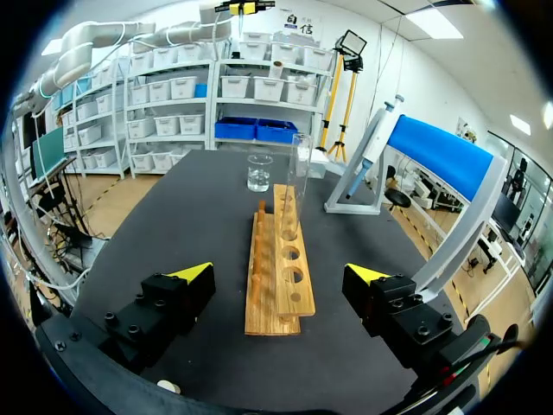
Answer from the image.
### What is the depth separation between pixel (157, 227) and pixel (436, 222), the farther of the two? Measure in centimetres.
roughly 168 cm

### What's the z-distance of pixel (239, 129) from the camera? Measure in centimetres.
roughly 169 cm

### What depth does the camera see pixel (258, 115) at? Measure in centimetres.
roughly 216 cm

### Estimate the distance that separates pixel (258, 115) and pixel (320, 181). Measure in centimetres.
roughly 195 cm

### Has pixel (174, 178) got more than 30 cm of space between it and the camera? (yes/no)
yes

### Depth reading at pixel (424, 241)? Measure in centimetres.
roughly 157 cm

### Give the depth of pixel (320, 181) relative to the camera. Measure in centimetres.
roughly 58 cm

